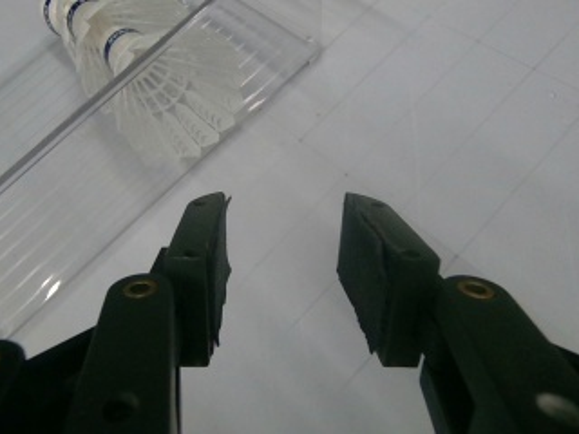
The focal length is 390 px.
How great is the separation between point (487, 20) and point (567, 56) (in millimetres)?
42

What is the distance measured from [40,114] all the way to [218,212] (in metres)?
0.195

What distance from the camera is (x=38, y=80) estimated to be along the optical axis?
23.5 cm

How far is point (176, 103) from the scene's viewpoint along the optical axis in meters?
0.216

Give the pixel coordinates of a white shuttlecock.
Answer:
(142,85)

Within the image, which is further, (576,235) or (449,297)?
(576,235)

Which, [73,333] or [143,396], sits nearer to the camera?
[143,396]

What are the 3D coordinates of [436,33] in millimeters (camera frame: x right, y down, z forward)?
(78, -99, 218)

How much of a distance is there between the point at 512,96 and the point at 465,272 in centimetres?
9.3

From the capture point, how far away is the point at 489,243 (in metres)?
0.175

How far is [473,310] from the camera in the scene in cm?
6.8

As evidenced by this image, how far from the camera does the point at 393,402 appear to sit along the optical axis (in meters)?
0.156

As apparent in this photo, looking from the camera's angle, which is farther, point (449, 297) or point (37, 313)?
point (37, 313)

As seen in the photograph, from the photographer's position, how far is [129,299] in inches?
2.65

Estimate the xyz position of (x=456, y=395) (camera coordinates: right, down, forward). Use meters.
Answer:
(0.026, 0.028, 0.065)

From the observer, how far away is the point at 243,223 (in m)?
0.189

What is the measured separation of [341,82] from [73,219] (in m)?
0.159

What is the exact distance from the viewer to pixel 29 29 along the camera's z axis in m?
0.254
